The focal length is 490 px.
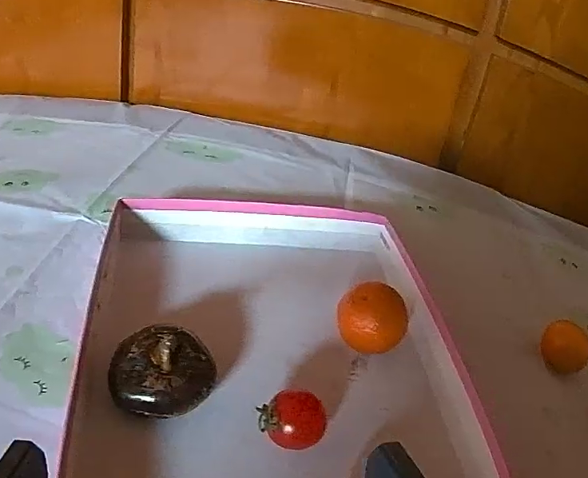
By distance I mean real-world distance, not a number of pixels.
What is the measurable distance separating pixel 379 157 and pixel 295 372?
1.051 ft

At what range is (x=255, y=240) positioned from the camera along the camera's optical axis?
33.1cm

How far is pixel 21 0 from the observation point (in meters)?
0.482

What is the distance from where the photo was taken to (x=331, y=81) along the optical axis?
511 millimetres

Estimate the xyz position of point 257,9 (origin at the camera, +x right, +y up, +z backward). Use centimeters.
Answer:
(-2.9, 24.2, -47.7)

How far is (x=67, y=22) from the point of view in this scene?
19.59 inches

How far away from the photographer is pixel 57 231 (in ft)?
1.021

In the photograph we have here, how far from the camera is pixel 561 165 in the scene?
513mm

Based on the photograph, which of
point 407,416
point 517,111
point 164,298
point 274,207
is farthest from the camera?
point 517,111

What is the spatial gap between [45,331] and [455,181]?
0.430 m

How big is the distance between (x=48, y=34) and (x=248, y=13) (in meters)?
0.246

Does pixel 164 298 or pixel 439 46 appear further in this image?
pixel 439 46

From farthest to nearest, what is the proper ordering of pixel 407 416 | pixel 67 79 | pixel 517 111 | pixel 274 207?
pixel 67 79, pixel 517 111, pixel 274 207, pixel 407 416

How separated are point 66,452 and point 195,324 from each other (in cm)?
11.1

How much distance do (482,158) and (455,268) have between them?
0.214 meters

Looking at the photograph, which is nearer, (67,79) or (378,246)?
(378,246)

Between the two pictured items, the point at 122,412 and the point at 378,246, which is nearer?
the point at 122,412

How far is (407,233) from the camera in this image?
396 millimetres

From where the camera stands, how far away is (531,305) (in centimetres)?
35.9

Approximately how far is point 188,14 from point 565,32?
403 millimetres

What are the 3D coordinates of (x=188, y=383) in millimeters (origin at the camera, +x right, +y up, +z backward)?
(-45, -62, -201)

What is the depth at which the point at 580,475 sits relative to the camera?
0.233m

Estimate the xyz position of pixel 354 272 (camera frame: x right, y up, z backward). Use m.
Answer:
(0.041, -0.022, -0.328)
